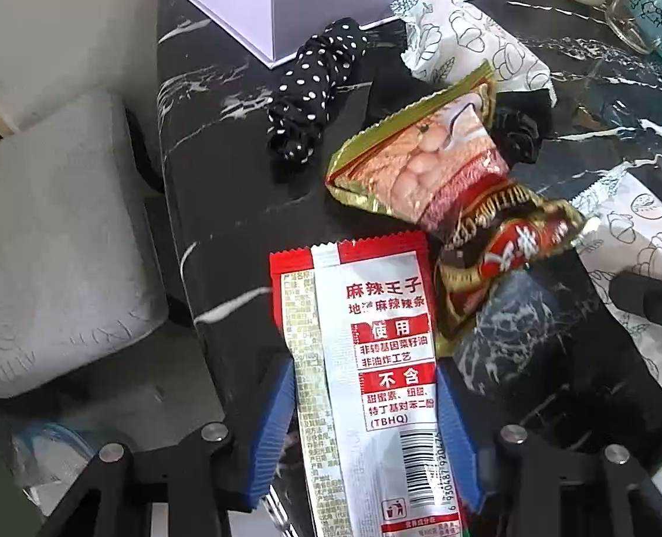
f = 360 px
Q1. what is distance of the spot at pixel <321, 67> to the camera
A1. roughly 172 millimetres

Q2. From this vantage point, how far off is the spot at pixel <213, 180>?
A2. roughly 176 millimetres

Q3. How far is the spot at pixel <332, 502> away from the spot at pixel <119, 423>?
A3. roughly 985 millimetres

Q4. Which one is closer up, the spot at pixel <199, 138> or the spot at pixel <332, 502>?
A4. the spot at pixel <332, 502>

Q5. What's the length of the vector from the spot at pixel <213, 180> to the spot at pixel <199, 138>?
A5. roughly 31 millimetres

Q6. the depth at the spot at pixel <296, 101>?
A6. roughly 162 millimetres

